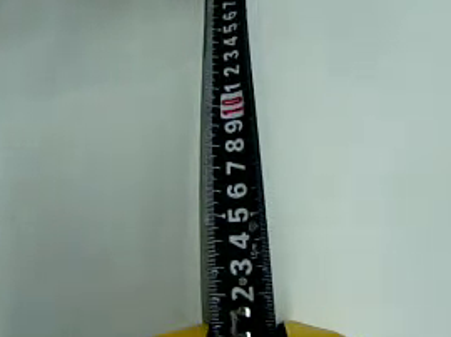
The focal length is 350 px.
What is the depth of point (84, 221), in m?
0.141
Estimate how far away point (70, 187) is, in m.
0.147
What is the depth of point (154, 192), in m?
0.148
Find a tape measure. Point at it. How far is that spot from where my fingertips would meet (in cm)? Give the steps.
Where the fingertips would meet: pixel (262, 320), depth ≈ 12.5 cm
Tape measure: pixel (239, 301), depth ≈ 11.6 cm
Ahead = object depth − fingertip depth = 11.6 − 12.5 = -0.9 cm
Right of the fingertips ≈ -0.8 cm
Down from the fingertips ≈ -1.3 cm
Distance = √(ahead² + right² + down²) = √((-0.9)² + (-0.8)² + (-1.3)²) = 1.8 cm
